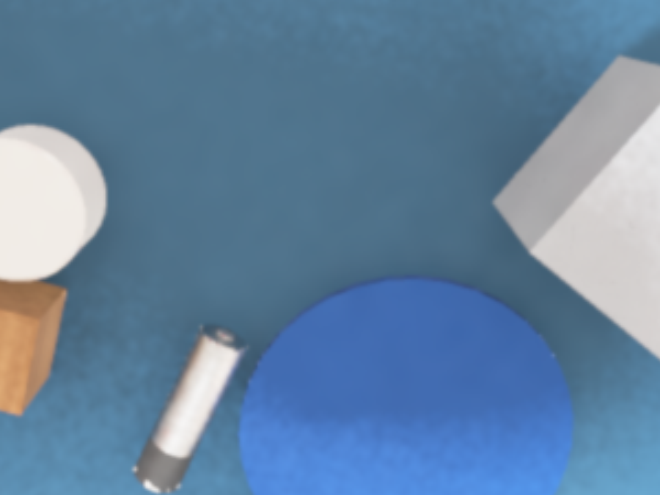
| the battery located at 190,408 distance to camera | 254 mm. |
| the point at 454,177 distance to camera | 250 mm. |
| the cylinder located at 20,203 distance to camera | 228 mm. |
| the coaster located at 408,423 distance to camera | 266 mm. |
| the point at 355,207 distance to camera | 253 mm. |
| the point at 436,377 distance to camera | 262 mm. |
| line length the coaster located at 408,423 to the cylinder located at 20,203 | 123 mm. |
